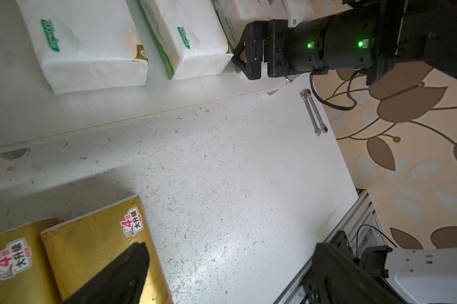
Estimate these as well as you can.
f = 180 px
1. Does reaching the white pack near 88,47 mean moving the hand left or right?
left
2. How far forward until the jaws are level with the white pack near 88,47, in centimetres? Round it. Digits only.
12
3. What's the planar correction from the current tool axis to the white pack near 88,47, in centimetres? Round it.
left: 13; up: 10
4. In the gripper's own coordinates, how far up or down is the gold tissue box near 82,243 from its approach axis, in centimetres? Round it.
down: 6
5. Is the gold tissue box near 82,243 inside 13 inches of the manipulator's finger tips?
yes
